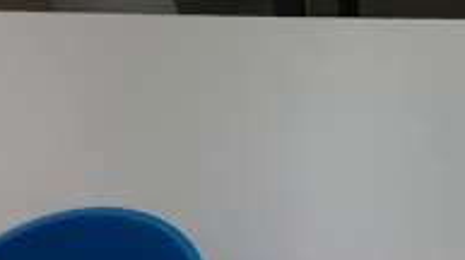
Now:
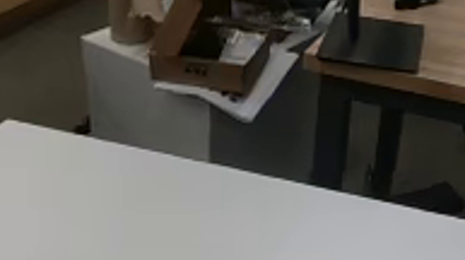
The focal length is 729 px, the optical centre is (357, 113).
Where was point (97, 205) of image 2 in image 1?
[85, 67]
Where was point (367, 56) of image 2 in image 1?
out of view
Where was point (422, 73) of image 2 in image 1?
out of view
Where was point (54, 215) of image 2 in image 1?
[51, 81]
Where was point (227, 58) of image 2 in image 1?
out of view
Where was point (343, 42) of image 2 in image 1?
out of view
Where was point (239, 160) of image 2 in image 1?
hidden
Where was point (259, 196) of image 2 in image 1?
[220, 35]
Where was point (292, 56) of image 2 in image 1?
out of view
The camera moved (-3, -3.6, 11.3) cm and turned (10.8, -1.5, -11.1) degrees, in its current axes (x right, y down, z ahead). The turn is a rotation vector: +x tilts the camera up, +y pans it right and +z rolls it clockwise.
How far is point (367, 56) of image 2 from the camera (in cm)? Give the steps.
In image 1: out of view, so can't triangulate
Estimated depth ≈ 107.6 cm
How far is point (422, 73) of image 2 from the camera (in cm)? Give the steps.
In image 1: out of view, so can't triangulate
Estimated depth ≈ 106.3 cm
